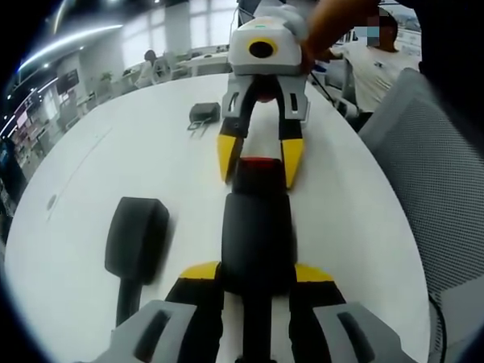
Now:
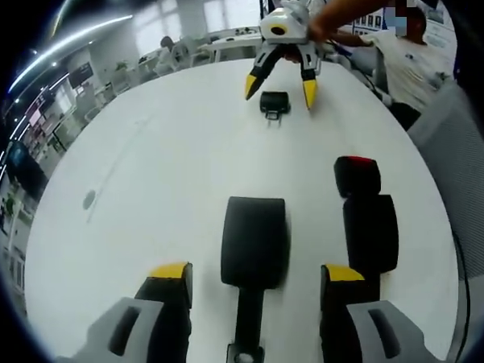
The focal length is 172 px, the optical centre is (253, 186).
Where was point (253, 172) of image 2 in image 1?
[162, 176]
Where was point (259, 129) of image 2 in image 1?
[183, 139]
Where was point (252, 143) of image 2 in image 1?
[172, 151]
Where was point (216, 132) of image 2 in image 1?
[149, 142]
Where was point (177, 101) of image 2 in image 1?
[133, 115]
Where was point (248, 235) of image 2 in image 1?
[126, 222]
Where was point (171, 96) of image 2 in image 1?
[131, 111]
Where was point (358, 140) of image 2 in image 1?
hidden
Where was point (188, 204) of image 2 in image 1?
[110, 201]
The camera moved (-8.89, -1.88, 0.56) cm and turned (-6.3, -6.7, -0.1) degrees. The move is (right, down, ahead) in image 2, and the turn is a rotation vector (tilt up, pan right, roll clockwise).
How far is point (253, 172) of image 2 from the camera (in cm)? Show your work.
Same point in image 1: (162, 176)
Lens distortion: too large to triangulate
Depth: about 19.5 cm
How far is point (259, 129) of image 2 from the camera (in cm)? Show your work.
Same point in image 1: (183, 139)
Lens distortion: too large to triangulate
Depth: about 24.2 cm
